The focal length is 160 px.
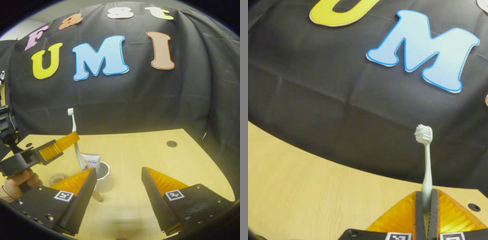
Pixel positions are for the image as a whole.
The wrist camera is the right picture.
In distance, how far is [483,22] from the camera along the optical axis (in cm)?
46.2

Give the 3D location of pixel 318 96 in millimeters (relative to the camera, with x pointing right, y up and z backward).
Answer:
(-202, 101, -574)

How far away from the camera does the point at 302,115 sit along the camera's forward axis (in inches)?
23.17

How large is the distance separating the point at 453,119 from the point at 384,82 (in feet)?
1.10

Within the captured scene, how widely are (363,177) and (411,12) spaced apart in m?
0.77

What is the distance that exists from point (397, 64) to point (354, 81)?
0.18 metres

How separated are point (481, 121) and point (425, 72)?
369 mm

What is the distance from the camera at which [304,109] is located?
0.58 meters

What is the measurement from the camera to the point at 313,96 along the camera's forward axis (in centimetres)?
57.5

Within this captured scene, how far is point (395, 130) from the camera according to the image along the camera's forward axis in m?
0.58

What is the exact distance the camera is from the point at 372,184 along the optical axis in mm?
478

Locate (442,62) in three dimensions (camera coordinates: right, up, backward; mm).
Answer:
(280, 271, -523)

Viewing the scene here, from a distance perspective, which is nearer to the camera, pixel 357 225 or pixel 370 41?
pixel 357 225

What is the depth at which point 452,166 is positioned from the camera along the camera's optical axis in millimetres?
601

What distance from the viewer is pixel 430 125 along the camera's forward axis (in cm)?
57.5

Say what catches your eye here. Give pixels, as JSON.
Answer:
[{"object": "toothbrush", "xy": [428, 175]}]

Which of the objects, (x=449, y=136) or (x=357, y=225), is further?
(x=449, y=136)
